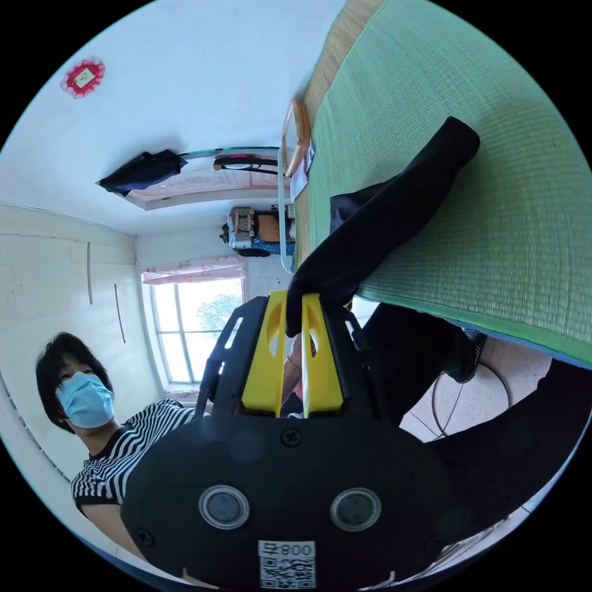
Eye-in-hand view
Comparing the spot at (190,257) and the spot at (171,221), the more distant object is the spot at (190,257).
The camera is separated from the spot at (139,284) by 3.70 m.
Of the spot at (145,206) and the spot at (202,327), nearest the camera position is the spot at (145,206).
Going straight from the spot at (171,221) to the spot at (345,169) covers 3.96 m.
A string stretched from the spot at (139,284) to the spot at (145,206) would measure 2.39 m.
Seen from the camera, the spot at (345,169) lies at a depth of 0.57 m.
